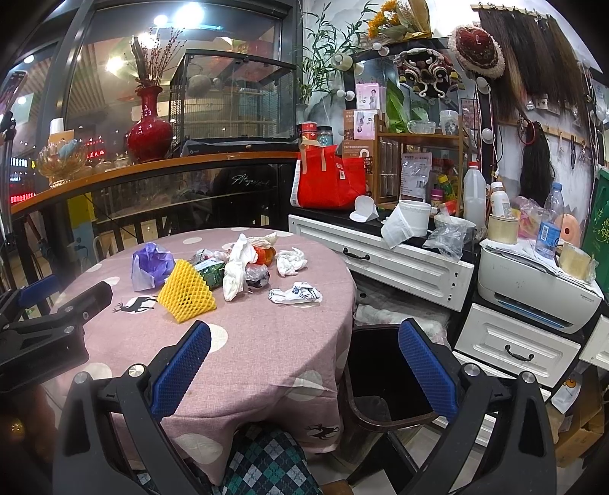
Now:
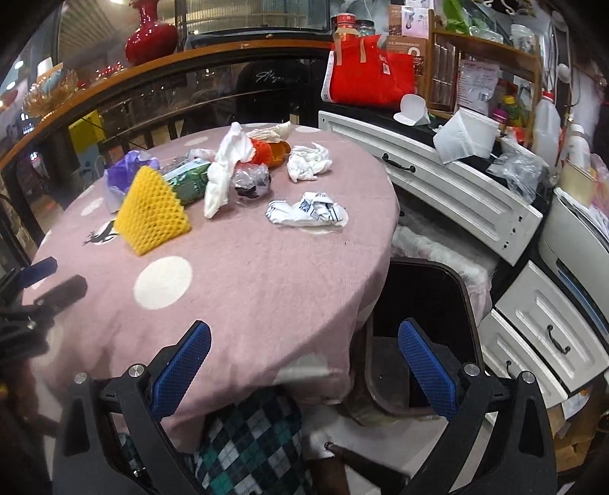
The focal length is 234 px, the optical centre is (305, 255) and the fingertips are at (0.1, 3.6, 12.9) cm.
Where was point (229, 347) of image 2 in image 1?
[264, 368]
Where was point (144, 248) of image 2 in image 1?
[183, 318]
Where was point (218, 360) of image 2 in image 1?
[258, 376]
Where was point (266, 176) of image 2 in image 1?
[266, 272]
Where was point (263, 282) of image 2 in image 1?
[277, 335]
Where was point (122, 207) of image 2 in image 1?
[162, 287]
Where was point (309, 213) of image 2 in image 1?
[298, 295]
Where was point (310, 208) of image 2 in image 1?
[299, 291]
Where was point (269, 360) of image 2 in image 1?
[289, 371]
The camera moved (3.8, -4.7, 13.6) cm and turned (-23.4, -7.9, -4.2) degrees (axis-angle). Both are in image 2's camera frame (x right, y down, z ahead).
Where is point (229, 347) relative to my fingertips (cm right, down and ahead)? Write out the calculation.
In image 1: (264, 368)
Lens distortion: too large to triangulate
Depth by eye ≈ 15.5 cm
Right of the camera ≈ -5.5 cm
Down from the camera ≈ 6.6 cm
From the fingertips = (right, down, depth) − fingertips = (-5.5, 6.6, 15.5) − (0.1, 3.6, 12.9) = (-5.6, 3.0, 2.6) cm
Between the fingers? no
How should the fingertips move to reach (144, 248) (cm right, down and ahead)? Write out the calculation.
In image 1: (183, 318)
Lens distortion: too large to triangulate
Depth by eye ≈ 22.3 cm
Right of the camera ≈ -18.7 cm
Down from the camera ≈ -0.9 cm
From the fingertips = (right, down, depth) − fingertips = (-18.7, -0.9, 22.3) − (0.1, 3.6, 12.9) = (-18.8, -4.5, 9.4) cm
Between the fingers? no
